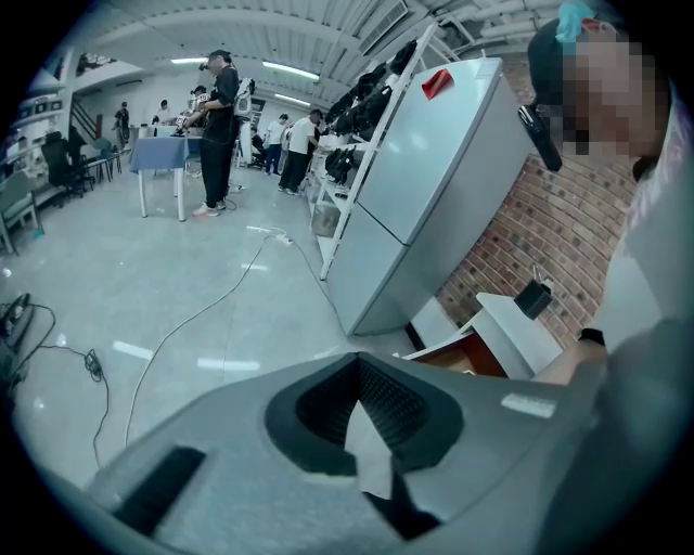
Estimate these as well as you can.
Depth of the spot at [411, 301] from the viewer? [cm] Around 97 centimetres.
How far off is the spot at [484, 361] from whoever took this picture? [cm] Around 39 centimetres.
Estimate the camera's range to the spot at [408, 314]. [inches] Around 43 inches.
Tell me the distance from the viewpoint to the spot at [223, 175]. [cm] Around 125 centimetres.
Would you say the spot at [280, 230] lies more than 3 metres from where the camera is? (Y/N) N.
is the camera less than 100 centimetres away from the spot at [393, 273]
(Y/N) Y.
